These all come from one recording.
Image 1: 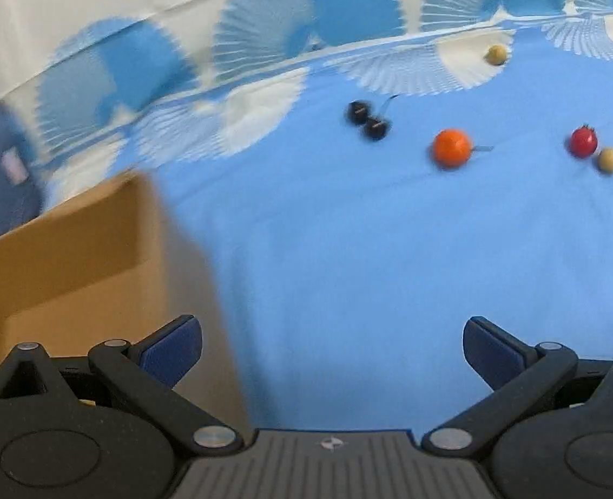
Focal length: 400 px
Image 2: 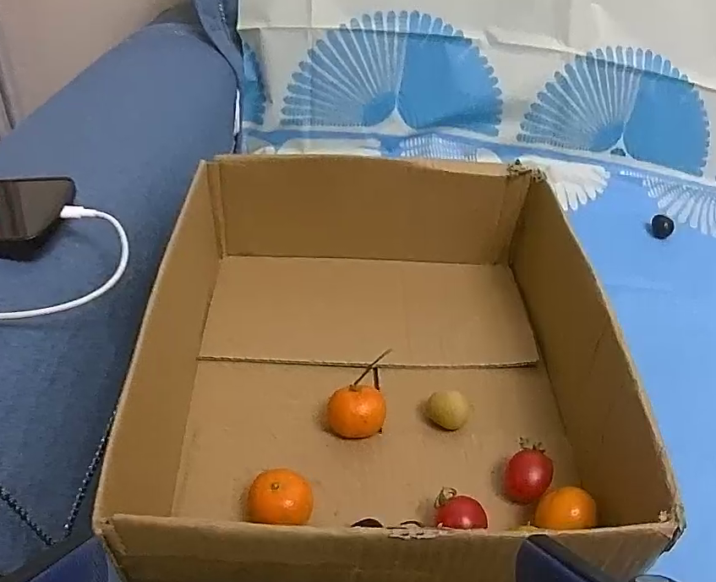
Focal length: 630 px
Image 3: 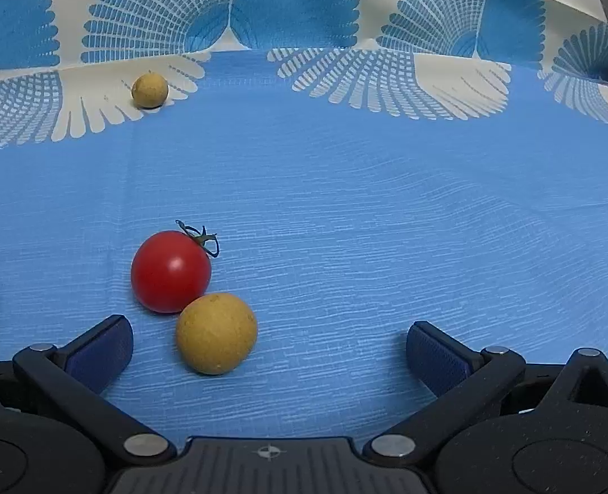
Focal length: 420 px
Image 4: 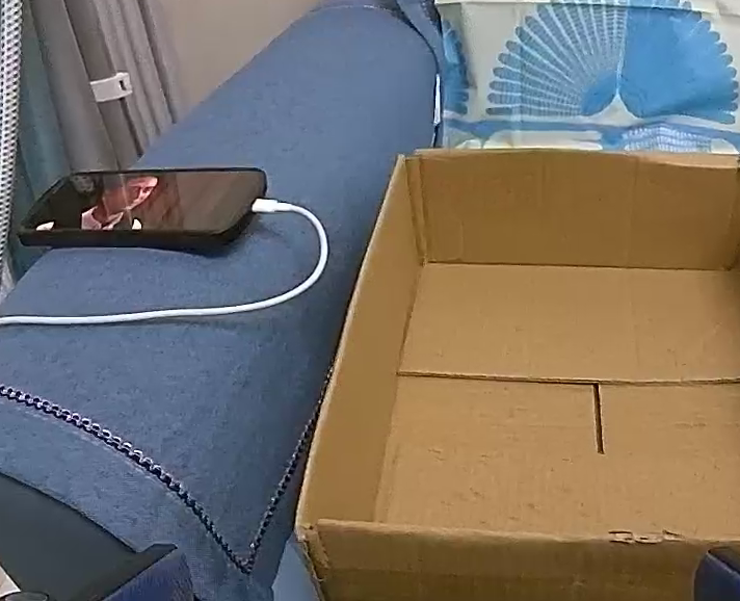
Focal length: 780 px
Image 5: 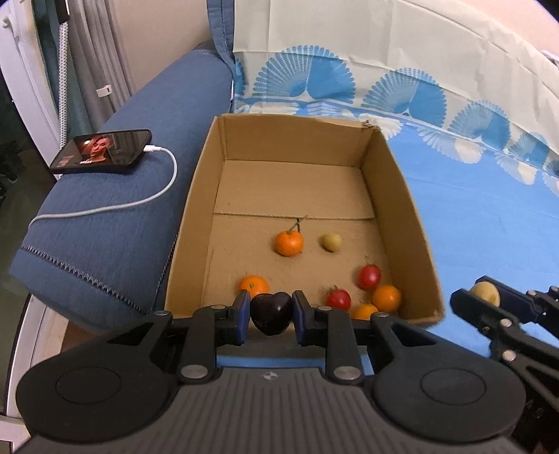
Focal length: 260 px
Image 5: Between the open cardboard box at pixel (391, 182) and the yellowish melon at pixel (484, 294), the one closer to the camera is the yellowish melon.
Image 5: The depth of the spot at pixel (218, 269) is 35.6 cm.
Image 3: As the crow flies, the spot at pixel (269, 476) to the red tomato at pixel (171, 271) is 10.7 cm.
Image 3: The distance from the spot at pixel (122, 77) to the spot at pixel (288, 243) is 23.2 cm.
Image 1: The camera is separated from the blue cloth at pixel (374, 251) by 35.1 cm.
